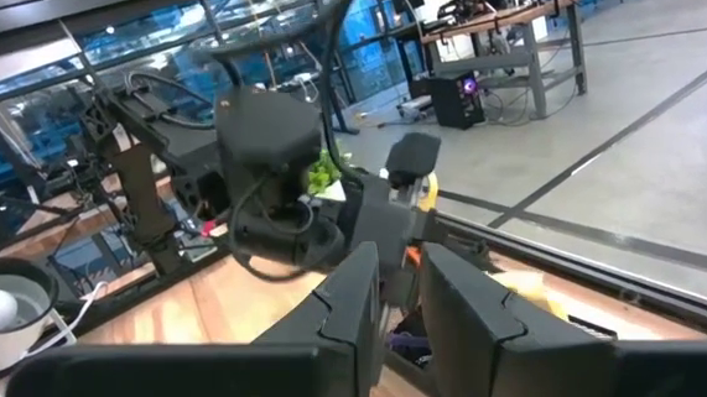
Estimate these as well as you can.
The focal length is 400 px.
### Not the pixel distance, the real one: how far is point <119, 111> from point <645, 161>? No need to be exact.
About 2.5 meters.

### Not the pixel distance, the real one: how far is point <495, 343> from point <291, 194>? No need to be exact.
About 0.2 meters.

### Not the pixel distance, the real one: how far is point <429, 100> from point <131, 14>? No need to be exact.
About 3.2 meters.

